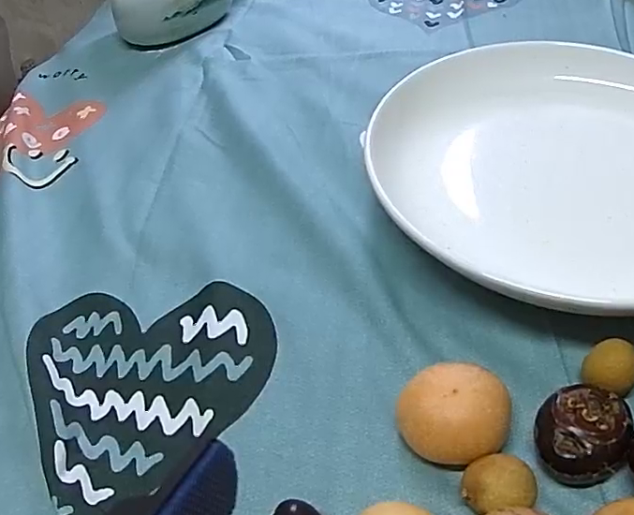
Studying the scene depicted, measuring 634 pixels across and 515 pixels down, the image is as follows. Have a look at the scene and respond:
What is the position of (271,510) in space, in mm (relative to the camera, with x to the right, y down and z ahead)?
(-23, 100, 217)

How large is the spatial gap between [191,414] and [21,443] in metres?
0.101

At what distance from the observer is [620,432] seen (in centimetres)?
19.2

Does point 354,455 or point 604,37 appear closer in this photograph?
point 354,455

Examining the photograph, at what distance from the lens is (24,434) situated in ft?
0.865

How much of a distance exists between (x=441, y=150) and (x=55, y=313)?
0.256 m

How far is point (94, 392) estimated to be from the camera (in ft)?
0.912

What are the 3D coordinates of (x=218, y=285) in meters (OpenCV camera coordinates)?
(-0.054, 0.014, 0.311)

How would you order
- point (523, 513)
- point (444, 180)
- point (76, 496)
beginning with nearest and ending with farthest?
point (523, 513) < point (76, 496) < point (444, 180)

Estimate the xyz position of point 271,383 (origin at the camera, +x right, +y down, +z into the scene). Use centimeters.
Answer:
(-2.2, 5.7, 26.0)

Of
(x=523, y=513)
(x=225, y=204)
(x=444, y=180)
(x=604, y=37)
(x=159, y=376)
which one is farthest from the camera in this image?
(x=604, y=37)

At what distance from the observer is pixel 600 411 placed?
0.199 meters

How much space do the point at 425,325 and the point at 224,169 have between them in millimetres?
190

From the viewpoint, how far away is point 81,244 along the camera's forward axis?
1.171 ft

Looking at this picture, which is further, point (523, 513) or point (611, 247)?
point (611, 247)

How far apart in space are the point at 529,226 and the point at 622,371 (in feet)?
0.352

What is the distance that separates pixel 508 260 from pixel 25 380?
0.259 m

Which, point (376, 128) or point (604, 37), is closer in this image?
point (376, 128)

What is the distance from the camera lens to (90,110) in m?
0.489

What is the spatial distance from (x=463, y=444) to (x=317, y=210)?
6.82 inches

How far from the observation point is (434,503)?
8.13 inches

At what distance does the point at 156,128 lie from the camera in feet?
1.449

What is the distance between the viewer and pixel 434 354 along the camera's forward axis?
25.5 cm
